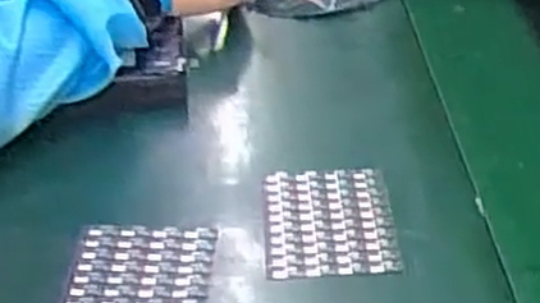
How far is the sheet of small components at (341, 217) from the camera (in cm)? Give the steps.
Endpoints: (264, 224), (394, 224)
True span ≈ 8.7 cm
Apparent span = 394 - 264 = 130 px
Focal length ≈ 940 px
Depth = focal length × true span / apparent span = 940 × 8.7 / 130 = 62.9 cm
